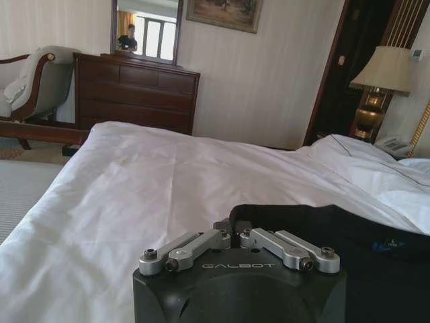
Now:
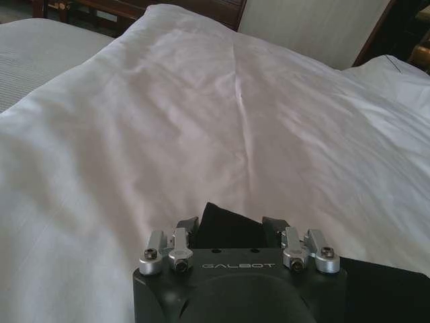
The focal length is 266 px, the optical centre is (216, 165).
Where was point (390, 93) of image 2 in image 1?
[345, 177]
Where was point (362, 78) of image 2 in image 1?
[316, 159]
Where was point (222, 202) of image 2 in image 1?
out of view
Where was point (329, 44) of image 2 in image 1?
[283, 111]
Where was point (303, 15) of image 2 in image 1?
[253, 91]
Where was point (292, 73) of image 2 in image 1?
[240, 193]
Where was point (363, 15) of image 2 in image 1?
[305, 84]
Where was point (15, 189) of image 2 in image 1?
out of view
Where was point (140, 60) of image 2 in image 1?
[49, 251]
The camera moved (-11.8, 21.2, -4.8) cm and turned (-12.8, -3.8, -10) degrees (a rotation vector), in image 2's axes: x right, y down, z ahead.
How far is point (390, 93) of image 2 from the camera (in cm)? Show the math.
Same point in image 1: (345, 177)
Lens distortion: small
Corrected for the turn = (345, 177) rotated by (12.8, 3.8, 10) degrees = (369, 142)
Parallax in y = 142 - 93 = 49 px
Pixels from centre = 142 - 165 = -23 px
Depth = (focal length · move down - pixels from centre · move ahead) / parallax = (266 · 21.2 - (-23) · (-4.8)) / 49 = (5639.2 - 110.4) / 49 = 5528.8 / 49 = 112.8 cm
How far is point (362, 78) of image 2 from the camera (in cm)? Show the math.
Same point in image 1: (316, 159)
Lens distortion: small
Corrected for the turn = (316, 159) rotated by (12.8, 3.8, 10) degrees = (344, 118)
Parallax in y = 118 - 78 = 40 px
Pixels from centre = 118 - 165 = -47 px
Depth = (focal length · move down - pixels from centre · move ahead) / parallax = (266 · 21.2 - (-47) · (-4.8)) / 40 = (5639.2 - 225.6) / 40 = 5413.6 / 40 = 135.3 cm
